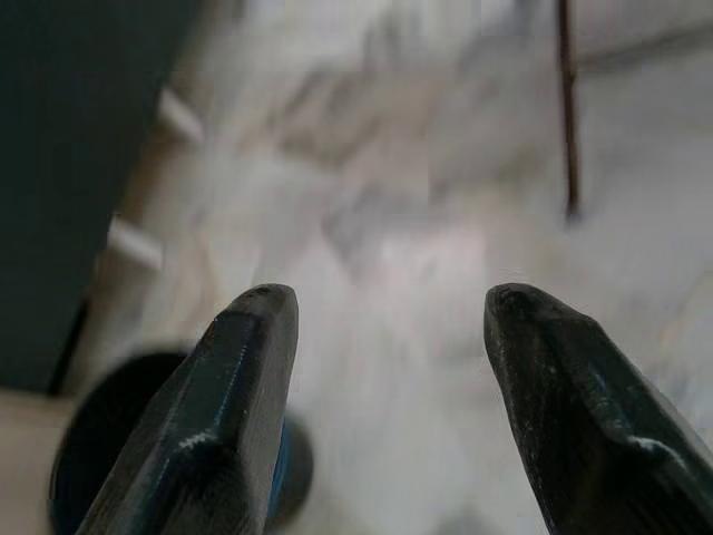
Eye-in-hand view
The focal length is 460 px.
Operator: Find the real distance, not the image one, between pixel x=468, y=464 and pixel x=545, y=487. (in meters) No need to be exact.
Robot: ~0.65 m
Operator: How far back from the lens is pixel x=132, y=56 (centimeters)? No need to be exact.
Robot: ~94 cm
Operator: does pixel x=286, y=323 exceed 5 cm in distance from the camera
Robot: Yes
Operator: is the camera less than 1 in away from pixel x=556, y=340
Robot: No
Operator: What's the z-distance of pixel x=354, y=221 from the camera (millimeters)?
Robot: ~923 mm
